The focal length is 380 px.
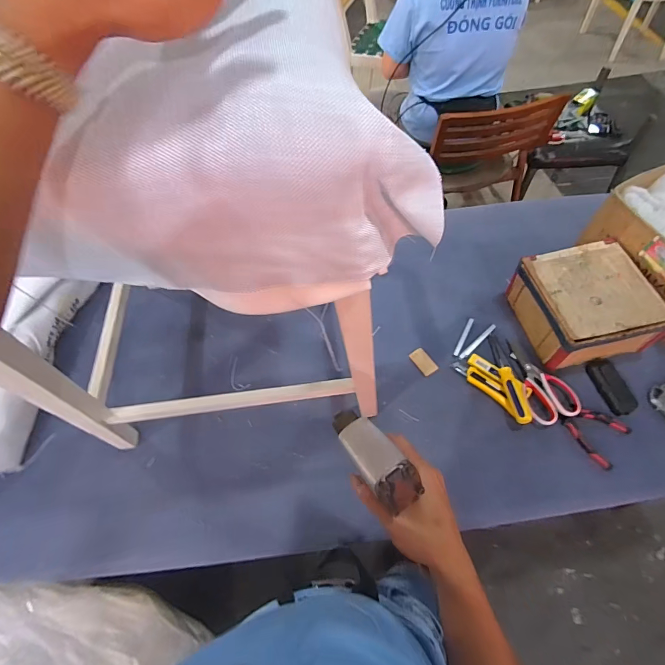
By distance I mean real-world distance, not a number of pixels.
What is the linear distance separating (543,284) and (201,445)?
30.05 inches

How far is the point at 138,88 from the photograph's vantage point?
0.780 ft

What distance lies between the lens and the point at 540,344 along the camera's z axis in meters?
0.794

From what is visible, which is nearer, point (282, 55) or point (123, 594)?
point (282, 55)

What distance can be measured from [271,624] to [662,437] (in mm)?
752

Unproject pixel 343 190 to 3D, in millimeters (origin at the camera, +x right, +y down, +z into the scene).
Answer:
(9, -106, 270)

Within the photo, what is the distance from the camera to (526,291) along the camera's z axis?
2.630ft

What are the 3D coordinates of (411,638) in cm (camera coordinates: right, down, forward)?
(9.4, 35.6, 46.2)

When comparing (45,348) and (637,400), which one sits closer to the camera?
(637,400)

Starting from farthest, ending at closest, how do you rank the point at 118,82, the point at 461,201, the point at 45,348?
the point at 461,201
the point at 45,348
the point at 118,82

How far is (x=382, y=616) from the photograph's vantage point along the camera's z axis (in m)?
0.462

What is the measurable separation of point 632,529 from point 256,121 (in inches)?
68.19

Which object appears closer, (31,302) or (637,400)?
(637,400)

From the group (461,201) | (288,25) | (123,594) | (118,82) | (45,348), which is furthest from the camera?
(461,201)

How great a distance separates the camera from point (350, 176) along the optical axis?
26.5 centimetres

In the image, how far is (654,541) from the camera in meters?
1.268

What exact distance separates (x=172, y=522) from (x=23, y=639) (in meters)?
0.362

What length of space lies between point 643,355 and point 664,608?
0.935 m

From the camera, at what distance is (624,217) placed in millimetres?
748

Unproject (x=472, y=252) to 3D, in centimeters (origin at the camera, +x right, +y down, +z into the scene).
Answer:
(37.6, -21.6, 97.1)

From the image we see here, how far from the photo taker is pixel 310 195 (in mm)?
265

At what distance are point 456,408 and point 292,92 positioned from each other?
678 mm

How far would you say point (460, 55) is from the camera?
125.3 centimetres
